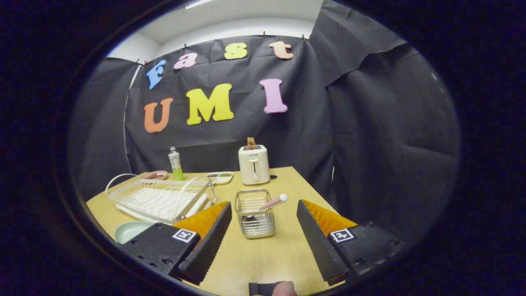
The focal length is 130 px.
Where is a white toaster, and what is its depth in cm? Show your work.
Location: (254, 164)
Edge pixels: (240, 166), (268, 163)
Apparent size = sqrt((268 - 240)^2 + (166 - 163)^2) = 28 px
Real size: about 11.4 cm
Distance from the camera = focal length * real size / apparent size = 130 * 11.4 / 28 = 52.9 cm
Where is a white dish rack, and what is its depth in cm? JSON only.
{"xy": [160, 199], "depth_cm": 31.6}
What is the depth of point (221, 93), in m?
0.724
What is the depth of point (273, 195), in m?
0.441
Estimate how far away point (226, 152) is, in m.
0.775
